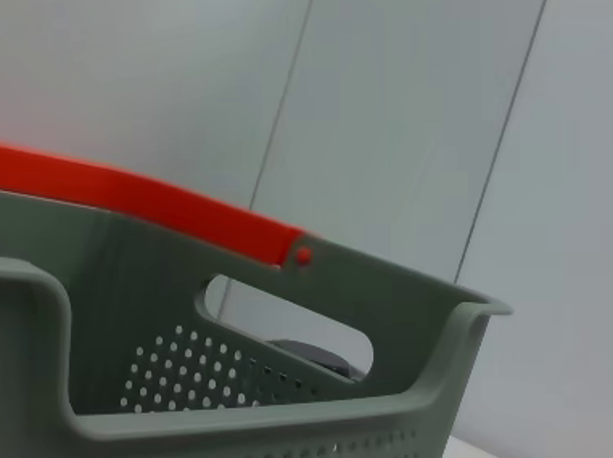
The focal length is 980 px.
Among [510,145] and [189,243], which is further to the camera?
[510,145]

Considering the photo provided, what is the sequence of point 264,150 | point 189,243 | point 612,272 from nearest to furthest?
1. point 189,243
2. point 264,150
3. point 612,272

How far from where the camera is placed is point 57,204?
20.30 inches

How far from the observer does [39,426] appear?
214 millimetres

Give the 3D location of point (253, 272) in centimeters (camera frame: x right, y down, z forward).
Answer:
(-2.8, 2.3, 51.6)

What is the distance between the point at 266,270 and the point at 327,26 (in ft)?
0.841

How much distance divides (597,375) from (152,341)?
0.541m

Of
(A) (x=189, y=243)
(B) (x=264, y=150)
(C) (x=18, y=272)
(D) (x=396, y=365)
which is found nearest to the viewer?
(C) (x=18, y=272)

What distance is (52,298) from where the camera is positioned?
0.197 m

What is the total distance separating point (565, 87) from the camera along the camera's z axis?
958 millimetres

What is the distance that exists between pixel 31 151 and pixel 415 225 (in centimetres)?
47.0

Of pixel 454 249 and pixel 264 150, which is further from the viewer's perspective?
pixel 454 249

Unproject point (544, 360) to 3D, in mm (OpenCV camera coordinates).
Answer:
(225, 126, 965)

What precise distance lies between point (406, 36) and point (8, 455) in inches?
24.77

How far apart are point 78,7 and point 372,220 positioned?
38.1 cm

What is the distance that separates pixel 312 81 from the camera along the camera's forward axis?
0.709 m

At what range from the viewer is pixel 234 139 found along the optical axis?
2.163ft

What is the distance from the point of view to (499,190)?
3.246 ft

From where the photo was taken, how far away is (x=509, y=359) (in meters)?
0.982

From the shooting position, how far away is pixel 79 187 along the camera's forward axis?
1.728ft

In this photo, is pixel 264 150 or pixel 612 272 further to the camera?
pixel 612 272

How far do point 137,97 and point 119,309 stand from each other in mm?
129

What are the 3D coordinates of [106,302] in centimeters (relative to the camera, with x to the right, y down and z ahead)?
(-11.1, 4.1, 54.0)
